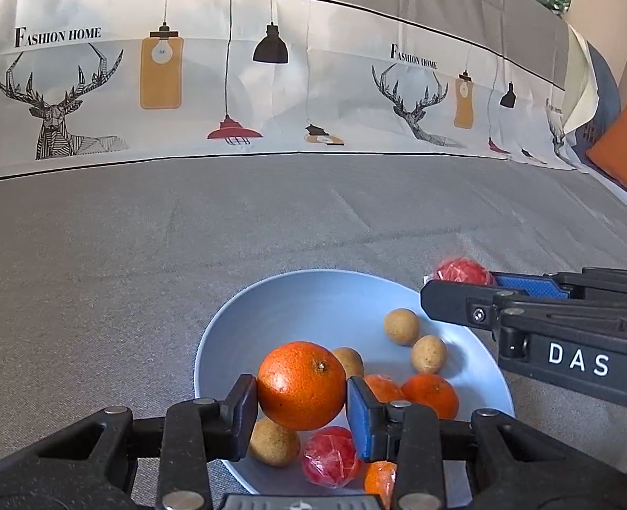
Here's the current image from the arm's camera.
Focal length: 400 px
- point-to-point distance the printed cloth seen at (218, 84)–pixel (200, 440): 58 centimeters
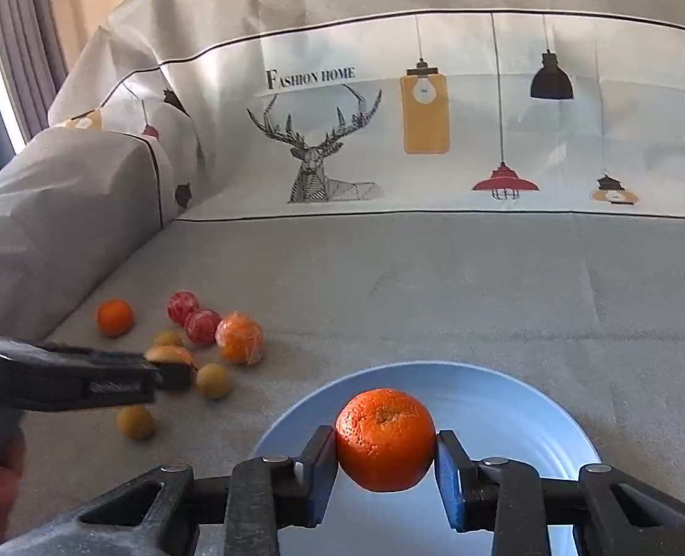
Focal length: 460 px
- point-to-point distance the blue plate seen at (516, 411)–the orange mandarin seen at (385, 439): 16 centimeters
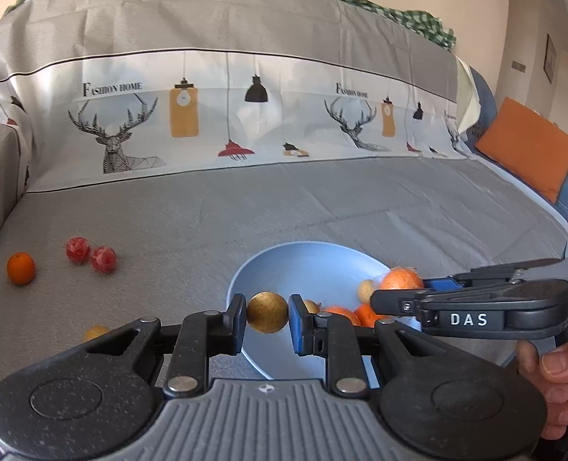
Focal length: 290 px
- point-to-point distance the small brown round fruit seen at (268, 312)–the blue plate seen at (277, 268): 18 centimeters
